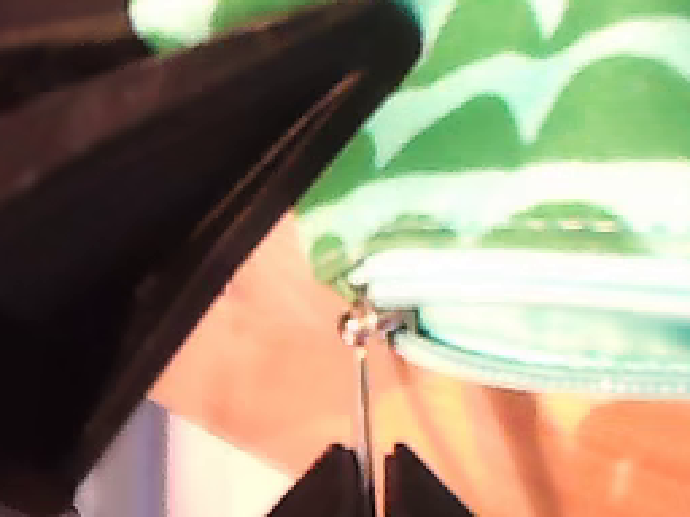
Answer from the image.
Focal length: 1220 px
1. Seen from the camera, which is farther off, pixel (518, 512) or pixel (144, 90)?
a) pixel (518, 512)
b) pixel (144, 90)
a
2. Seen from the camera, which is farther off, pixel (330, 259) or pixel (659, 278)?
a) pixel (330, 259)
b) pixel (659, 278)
a
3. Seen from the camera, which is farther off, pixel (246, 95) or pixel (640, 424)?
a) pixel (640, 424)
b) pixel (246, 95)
a
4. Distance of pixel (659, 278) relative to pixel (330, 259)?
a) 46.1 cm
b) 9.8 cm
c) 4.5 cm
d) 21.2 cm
c
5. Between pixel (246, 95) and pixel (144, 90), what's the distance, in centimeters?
1.2 cm
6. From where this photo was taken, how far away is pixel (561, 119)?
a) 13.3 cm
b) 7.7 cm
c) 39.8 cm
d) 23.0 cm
a
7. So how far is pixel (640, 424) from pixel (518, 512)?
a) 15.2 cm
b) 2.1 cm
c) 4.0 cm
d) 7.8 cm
c
